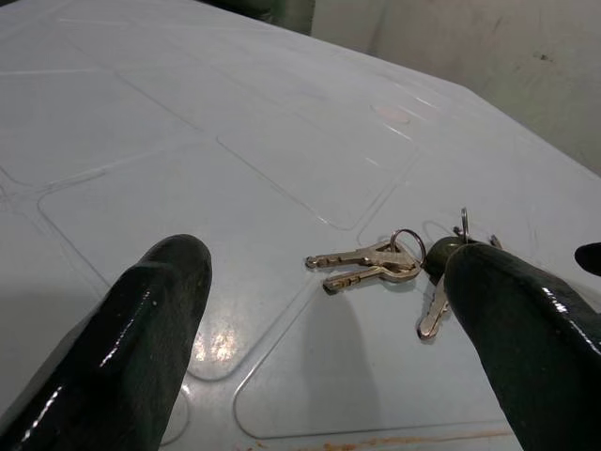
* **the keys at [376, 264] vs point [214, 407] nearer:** point [214, 407]
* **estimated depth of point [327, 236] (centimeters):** 18.6
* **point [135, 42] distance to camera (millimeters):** 352
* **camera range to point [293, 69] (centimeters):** 46.4
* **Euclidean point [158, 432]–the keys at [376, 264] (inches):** 4.8
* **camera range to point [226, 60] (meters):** 0.398
